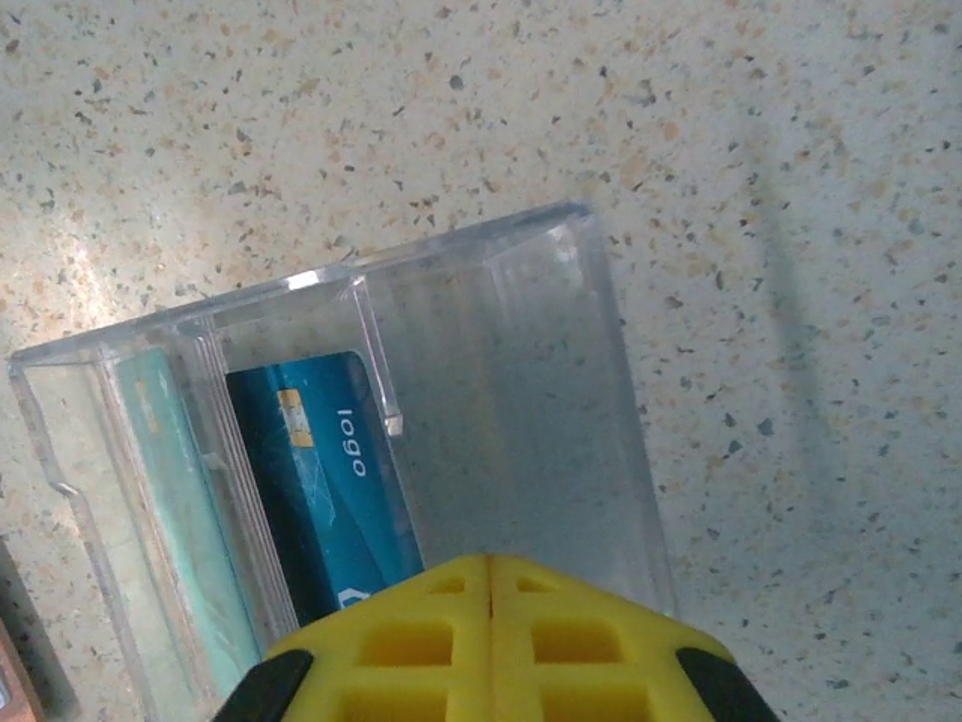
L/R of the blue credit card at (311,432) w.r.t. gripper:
left
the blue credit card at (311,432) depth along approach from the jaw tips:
0.020m
